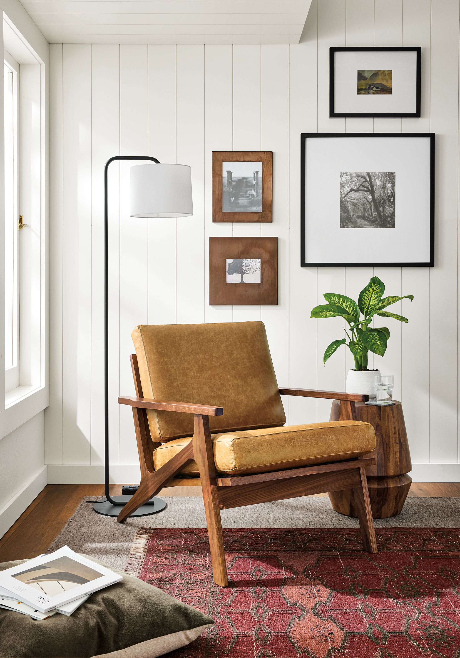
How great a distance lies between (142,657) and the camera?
1445 millimetres

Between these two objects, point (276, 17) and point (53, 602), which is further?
point (276, 17)

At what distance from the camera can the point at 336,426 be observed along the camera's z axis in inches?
82.7

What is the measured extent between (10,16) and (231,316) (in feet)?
5.83

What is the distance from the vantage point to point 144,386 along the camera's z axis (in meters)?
2.37

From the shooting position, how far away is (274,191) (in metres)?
3.18

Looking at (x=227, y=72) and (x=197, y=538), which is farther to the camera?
(x=227, y=72)

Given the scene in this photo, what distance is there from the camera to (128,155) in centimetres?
311

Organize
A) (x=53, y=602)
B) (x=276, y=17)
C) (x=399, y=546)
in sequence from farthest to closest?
(x=276, y=17) → (x=399, y=546) → (x=53, y=602)

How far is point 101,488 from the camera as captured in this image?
3074 mm

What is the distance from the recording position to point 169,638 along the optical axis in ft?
4.89

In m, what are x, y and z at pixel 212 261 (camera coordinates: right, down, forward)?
(-0.10, -0.37, 3.17)

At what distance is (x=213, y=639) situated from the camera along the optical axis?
1.59m

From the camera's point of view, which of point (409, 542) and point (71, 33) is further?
point (71, 33)

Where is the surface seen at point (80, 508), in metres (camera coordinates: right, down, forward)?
(-0.72, 0.86, 2.73)

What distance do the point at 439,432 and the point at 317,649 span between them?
1.93 meters

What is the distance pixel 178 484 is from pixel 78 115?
6.95 feet

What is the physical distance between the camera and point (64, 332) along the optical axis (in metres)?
3.17

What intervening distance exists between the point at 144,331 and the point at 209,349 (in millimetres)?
297

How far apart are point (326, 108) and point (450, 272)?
1.14m

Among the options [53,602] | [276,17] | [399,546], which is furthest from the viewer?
[276,17]

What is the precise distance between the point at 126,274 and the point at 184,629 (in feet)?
6.71

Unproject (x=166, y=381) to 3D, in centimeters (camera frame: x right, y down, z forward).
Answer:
(-26, 22, 236)
